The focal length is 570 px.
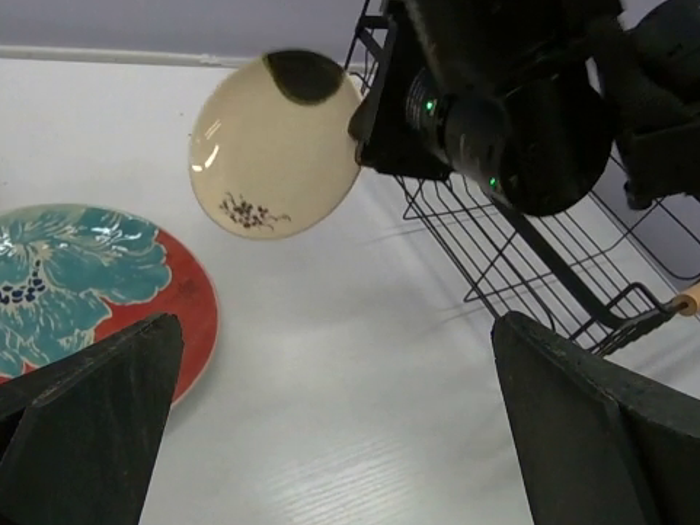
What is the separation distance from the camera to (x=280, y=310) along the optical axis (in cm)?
51.7

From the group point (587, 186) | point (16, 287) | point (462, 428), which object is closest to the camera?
point (587, 186)

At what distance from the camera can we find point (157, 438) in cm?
13.5

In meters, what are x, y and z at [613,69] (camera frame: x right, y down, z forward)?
(0.098, -0.072, 0.208)

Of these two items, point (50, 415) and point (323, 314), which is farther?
point (323, 314)

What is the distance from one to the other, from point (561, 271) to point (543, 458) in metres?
0.371

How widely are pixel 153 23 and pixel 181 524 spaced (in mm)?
562

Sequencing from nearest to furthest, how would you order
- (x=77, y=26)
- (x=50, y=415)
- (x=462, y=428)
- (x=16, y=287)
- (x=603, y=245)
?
(x=50, y=415)
(x=16, y=287)
(x=462, y=428)
(x=77, y=26)
(x=603, y=245)

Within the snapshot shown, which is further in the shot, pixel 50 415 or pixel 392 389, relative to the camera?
pixel 392 389

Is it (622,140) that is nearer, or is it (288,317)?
(622,140)

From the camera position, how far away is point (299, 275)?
0.550m

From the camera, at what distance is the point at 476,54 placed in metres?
0.204

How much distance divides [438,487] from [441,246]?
0.281 m

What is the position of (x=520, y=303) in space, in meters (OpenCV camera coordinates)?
(0.192, 0.046, 0.640)

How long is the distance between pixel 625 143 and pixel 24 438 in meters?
0.206

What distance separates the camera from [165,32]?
0.693 meters

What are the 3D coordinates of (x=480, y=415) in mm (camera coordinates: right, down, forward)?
(120, 140, 521)

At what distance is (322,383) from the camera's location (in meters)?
0.484

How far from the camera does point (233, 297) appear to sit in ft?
1.663

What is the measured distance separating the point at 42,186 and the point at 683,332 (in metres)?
0.744

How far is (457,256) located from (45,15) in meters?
0.527

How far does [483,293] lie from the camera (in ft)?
2.063

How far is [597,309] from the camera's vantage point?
0.445 m
